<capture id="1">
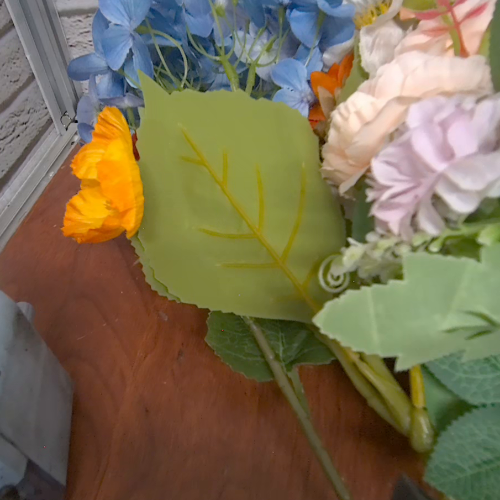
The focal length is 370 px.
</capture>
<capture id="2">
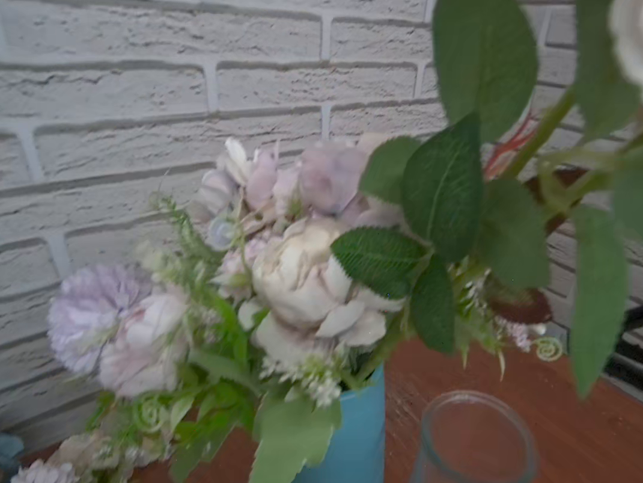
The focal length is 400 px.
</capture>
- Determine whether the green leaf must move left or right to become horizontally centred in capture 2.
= left
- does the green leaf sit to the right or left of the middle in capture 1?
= right
